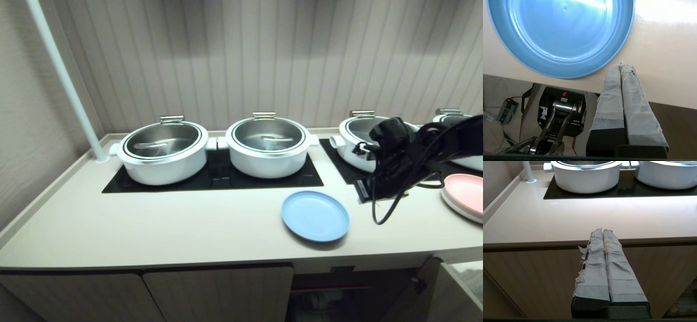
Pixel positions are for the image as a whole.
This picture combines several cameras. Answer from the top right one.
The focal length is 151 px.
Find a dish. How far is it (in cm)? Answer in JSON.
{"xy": [560, 32], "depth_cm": 23.4}
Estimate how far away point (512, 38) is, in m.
0.23
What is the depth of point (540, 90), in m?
0.98
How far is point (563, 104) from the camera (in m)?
1.02
